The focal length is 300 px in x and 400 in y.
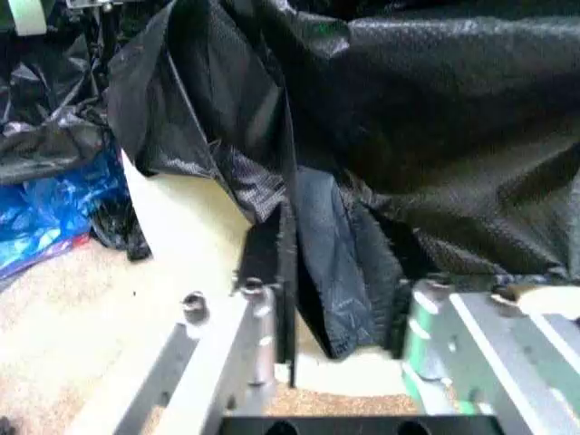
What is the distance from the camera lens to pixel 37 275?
0.595 meters

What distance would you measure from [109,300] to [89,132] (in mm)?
234

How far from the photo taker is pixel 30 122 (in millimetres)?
489

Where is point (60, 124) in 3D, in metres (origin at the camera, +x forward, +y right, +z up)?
(0.491, -0.378, 0.120)

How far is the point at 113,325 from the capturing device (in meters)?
0.529

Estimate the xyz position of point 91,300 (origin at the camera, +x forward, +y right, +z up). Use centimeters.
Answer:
(55.9, -37.0, -11.6)

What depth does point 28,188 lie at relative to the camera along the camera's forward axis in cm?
54.7

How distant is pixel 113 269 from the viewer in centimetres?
59.3

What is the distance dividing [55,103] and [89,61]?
3.09 inches

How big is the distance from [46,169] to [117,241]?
0.153m

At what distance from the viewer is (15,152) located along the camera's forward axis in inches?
19.11

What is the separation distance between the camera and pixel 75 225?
0.601 m

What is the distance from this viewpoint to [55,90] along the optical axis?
500 mm

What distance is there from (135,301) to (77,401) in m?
0.142

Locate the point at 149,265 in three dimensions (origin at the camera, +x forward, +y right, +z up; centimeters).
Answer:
(59.4, -27.6, -6.9)

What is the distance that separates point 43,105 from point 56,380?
347mm

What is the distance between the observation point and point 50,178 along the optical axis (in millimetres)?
537

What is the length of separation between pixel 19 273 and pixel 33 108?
0.904 feet
